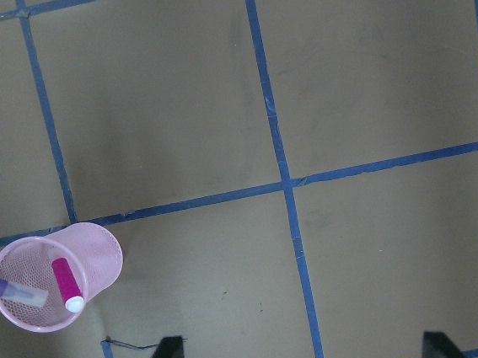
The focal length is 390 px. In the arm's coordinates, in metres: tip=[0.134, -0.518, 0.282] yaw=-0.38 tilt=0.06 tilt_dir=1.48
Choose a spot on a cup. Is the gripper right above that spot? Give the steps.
Cup: at (85, 253)
Spot straight below the gripper: (287, 238)
Offset right in the image ≈ -0.193 m
Offset up in the image ≈ 0.000 m
Image right, in the arm's axes = (cos(yaw), sin(yaw)) = (cos(-0.38), sin(-0.38)) = (0.929, -0.371)
Image up, in the arm's axes = (-sin(yaw), cos(yaw)) = (0.371, 0.929)
Move = offset right × image right + offset up × image up = -0.193 × (0.929, -0.371) + 0.000 × (0.371, 0.929) = (-0.179, 0.072) m
Target = tip + move = (0.134, -0.518) + (-0.179, 0.072) = (-0.045, -0.446) m
Length of the move = √((-0.179)² + 0.072²) = 0.193 m
Lined up (within 0.02 m)? 0.193 ≥ 0.02, so no
